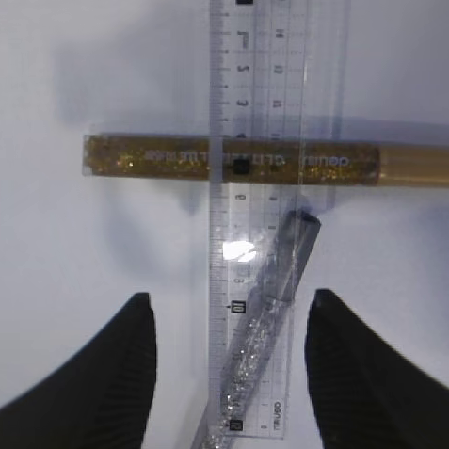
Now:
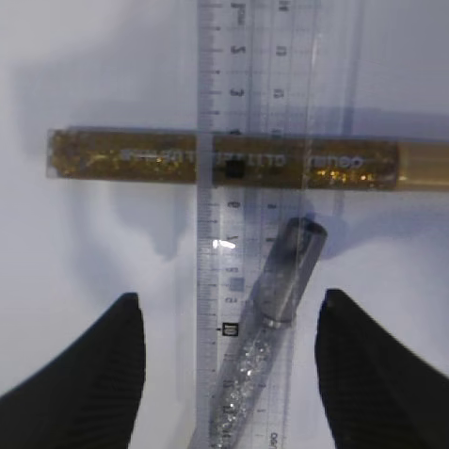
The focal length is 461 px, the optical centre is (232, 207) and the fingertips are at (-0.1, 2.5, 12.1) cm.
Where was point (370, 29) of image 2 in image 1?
[353, 52]
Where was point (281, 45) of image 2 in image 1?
[278, 65]
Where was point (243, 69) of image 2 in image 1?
[247, 84]
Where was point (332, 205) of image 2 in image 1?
[325, 198]
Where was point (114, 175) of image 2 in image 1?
[140, 173]
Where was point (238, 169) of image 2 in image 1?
[244, 168]
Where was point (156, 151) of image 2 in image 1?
[175, 152]
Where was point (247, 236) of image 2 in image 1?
[252, 225]
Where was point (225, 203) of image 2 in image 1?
[233, 196]
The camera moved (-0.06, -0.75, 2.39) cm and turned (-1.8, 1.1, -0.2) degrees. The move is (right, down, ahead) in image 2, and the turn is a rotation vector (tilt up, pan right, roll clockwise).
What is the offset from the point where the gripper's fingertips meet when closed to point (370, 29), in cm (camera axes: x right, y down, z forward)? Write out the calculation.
Same point in image 1: (353, 52)
Lens distortion: small
Without the rotation = (353, 52) rotated by (1.8, -1.1, 0.2) degrees = (345, 37)
Disparity in x = 345 - 370 = -25 px
Pixels from centre = 345 - 232 = 113 px
Depth = (focal length · move right - pixels from centre · move ahead) / disparity = (461 · (-0.06) - 113 · 2.39) / (-25) = (-27.66 - 270.07) / (-25) = -297.73 / (-25) = 11.9 cm
Right of the camera = (x - centre x) · depth / focal length = (370 - 232) · 11.9 / 461 = 3.6 cm
Down from the camera = (y - centre y) · depth / focal length = (29 - 207) · 11.9 / 461 = -4.6 cm
From the fingertips = (right, down, depth) - fingertips = (3.6, -4.6, 11.9) - (-0.1, 2.5, 12.1) = (3.7, -7.1, -0.2) cm
Between the fingers? no
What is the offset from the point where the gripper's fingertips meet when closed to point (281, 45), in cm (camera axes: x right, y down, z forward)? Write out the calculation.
Same point in image 1: (278, 65)
Lens distortion: small
Without the rotation = (278, 65) rotated by (1.8, -1.1, 0.2) degrees = (270, 49)
Disparity in x = 270 - 281 = -11 px
Pixels from centre = 270 - 232 = 38 px
Depth = (focal length · move right - pixels from centre · move ahead) / disparity = (461 · (-0.06) - 38 · 2.39) / (-11) = (-27.66 - 90.82) / (-11) = -118.48 / (-11) = 10.8 cm
Right of the camera = (x - centre x) · depth / focal length = (281 - 232) · 10.8 / 461 = 1.1 cm
Down from the camera = (y - centre y) · depth / focal length = (45 - 207) · 10.8 / 461 = -3.8 cm
From the fingertips = (right, down, depth) - fingertips = (1.1, -3.8, 10.8) - (-0.1, 2.5, 12.1) = (1.2, -6.3, -1.3) cm
Between the fingers? no
